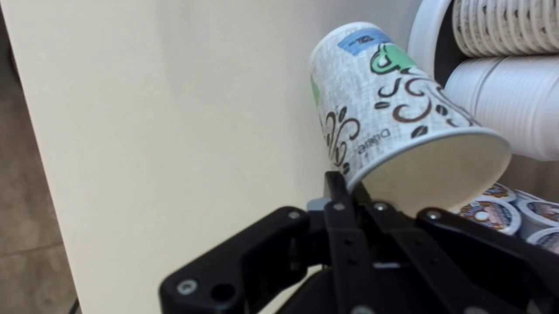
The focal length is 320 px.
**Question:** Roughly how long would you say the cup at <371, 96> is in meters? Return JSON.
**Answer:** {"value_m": 0.126}

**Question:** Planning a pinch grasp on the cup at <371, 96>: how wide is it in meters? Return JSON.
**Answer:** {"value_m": 0.065}

